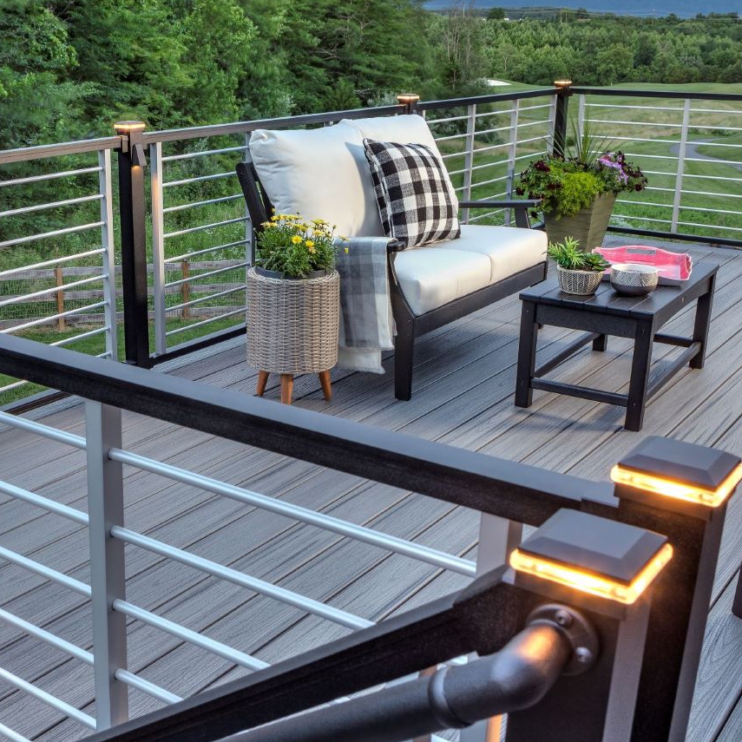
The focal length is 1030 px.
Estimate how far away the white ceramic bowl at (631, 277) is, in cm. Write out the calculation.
Opposite edges: (609, 279), (659, 279)
Actual size ≈ 16.7 cm
Size in pixels = 659 − 609 = 50 px
Distance from the camera = focal length × actual size ÷ size in pixels = 1030 × 16.7 ÷ 50 = 344.0 cm
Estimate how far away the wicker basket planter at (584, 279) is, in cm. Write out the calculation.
Opposite edges: (556, 271), (603, 275)
Actual size ≈ 15.8 cm
Size in pixels = √((603 − 556)² + (275 − 271)²) = 47 px
Distance from the camera = focal length × actual size ÷ size in pixels = 1030 × 15.8 ÷ 47 = 346.3 cm
